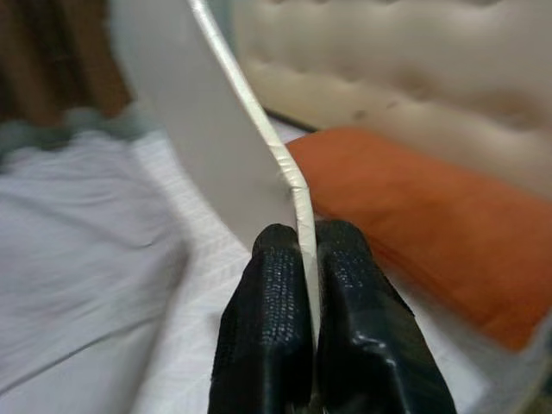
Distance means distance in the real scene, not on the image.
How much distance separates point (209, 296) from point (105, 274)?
15.9 cm

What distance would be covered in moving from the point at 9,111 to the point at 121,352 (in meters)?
0.756

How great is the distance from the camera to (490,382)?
391 mm

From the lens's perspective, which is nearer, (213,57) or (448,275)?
(213,57)

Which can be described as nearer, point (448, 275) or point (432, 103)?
point (448, 275)

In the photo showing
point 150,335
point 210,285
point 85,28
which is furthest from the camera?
point 85,28

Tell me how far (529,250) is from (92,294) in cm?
54.0

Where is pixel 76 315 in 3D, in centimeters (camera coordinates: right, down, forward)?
(-25.8, 13.9, 44.4)

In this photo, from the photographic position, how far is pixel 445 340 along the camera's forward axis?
40.8 cm

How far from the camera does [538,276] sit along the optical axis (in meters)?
0.357

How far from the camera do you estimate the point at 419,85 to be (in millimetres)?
586

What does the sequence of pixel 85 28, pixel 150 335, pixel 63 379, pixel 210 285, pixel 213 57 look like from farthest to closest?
1. pixel 85 28
2. pixel 210 285
3. pixel 150 335
4. pixel 63 379
5. pixel 213 57

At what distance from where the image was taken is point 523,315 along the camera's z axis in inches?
13.38

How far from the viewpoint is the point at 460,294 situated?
367 millimetres

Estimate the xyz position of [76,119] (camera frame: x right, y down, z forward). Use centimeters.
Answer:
(-52.1, -22.4, 89.9)

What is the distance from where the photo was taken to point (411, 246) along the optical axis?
16.55 inches

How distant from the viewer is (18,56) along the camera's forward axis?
0.788 meters

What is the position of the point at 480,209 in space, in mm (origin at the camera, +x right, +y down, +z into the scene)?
(246, 3, 424)

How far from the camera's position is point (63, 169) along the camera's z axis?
0.811 metres

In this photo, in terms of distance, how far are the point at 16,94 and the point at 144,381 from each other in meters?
0.758

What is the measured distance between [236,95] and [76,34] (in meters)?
0.924

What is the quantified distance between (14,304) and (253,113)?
21.52 inches

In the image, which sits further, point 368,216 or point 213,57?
point 368,216
